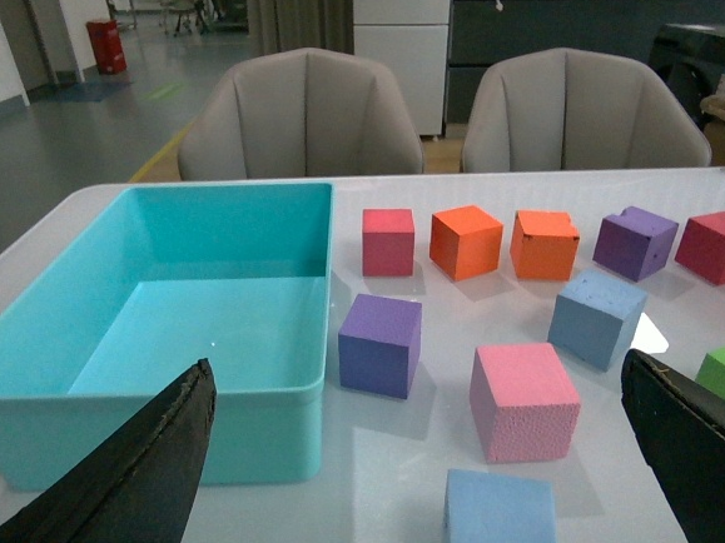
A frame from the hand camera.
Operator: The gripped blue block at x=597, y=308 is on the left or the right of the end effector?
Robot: Right!
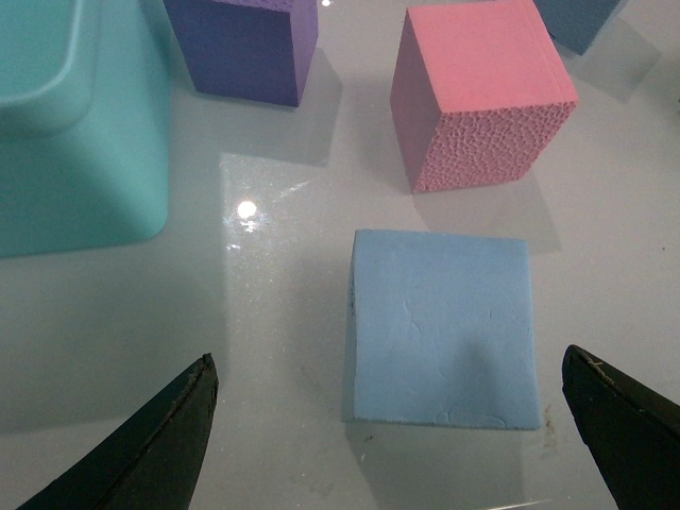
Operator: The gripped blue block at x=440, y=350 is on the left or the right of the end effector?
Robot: Right!
